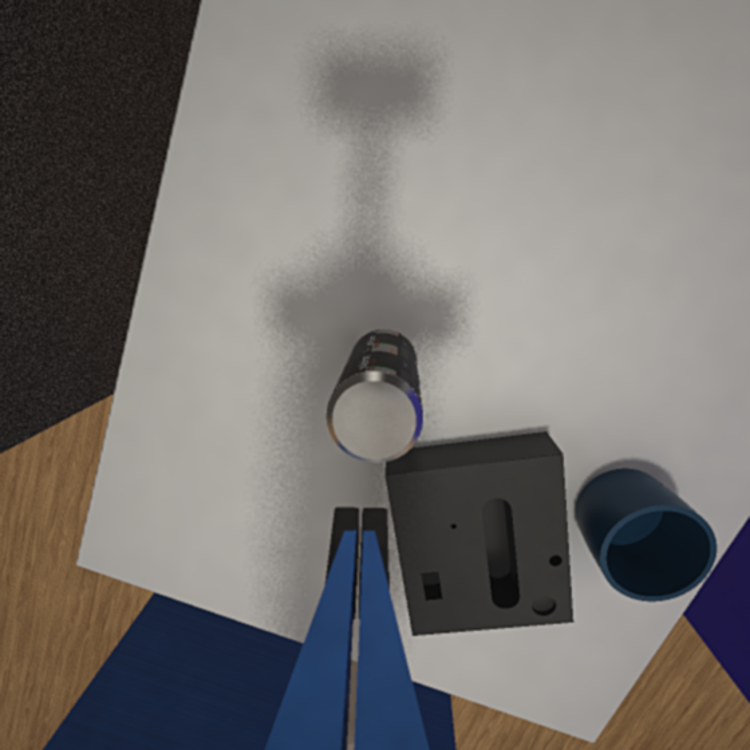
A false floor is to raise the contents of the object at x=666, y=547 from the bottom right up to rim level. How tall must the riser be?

Roughly 5.9 cm

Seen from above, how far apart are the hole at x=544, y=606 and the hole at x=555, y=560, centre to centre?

Roughly 4.3 cm

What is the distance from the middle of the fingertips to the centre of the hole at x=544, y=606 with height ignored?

Roughly 23.2 cm

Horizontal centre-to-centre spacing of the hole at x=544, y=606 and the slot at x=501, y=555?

Roughly 5.9 cm

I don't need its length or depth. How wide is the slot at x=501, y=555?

Roughly 2.3 cm

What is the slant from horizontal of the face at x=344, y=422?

Roughly 0°

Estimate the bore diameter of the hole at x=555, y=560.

Roughly 1.0 cm

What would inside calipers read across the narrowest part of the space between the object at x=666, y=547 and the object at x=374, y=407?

Roughly 17.2 cm

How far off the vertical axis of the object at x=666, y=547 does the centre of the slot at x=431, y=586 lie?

Roughly 16.9 cm

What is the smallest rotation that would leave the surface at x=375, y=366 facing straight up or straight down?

Roughly 89°

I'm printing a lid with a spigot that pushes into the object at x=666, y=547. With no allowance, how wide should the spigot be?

Roughly 7.3 cm

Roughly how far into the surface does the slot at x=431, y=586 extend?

Roughly 1.8 cm

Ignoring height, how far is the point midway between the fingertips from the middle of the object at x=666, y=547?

Roughly 23.8 cm

